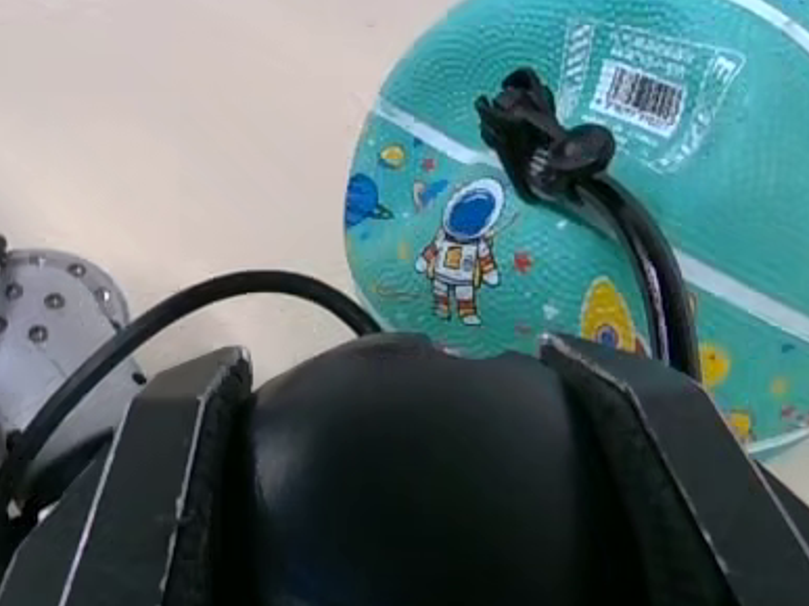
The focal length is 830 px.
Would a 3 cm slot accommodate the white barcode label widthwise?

Yes

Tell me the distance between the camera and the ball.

20.6 cm

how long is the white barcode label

2.3 cm

